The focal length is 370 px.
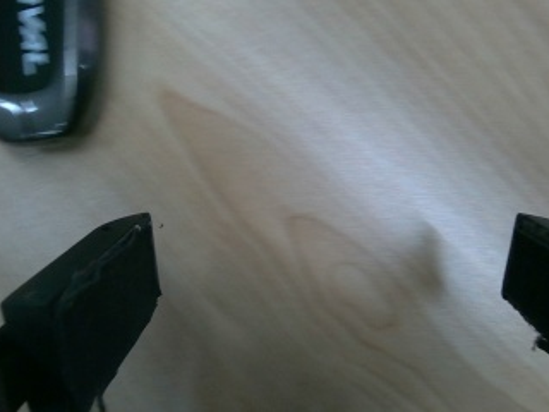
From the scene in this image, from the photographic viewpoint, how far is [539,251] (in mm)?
74

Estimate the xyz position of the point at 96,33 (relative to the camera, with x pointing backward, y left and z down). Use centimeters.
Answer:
(-12.1, 5.6, -5.5)

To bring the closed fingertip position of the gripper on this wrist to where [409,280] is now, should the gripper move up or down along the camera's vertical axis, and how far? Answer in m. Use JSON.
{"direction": "down", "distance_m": 0.018}

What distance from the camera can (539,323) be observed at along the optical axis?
76mm

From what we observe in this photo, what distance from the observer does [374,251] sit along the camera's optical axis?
0.393ft

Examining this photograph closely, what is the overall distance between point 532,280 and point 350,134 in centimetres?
6.8

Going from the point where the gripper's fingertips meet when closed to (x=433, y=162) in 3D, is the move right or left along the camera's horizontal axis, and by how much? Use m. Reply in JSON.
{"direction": "right", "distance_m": 0.037}

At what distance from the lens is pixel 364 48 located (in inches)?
4.92

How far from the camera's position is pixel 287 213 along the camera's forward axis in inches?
4.79

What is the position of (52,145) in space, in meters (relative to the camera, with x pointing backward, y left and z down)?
(-0.126, 0.073, -0.020)

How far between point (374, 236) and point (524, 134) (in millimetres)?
62

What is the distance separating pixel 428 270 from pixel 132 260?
0.089 meters

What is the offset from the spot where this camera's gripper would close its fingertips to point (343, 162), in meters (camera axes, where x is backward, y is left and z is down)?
(-0.011, -0.008, -0.021)

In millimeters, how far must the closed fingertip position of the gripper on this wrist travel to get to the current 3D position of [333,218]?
10

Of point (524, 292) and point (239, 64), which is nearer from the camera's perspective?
point (524, 292)

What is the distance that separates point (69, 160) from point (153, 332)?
0.062 metres

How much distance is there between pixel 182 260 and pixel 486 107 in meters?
0.113

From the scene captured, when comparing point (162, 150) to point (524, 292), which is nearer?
point (524, 292)

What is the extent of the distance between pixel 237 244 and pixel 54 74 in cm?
7.4

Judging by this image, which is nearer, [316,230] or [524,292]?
[524,292]

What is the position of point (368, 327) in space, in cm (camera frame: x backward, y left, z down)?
(-11.8, -3.0, 3.9)

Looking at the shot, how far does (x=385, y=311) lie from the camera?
0.387ft

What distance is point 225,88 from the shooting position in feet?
0.413

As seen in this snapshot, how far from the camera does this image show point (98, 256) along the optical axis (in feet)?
0.230

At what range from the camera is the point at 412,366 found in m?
0.116
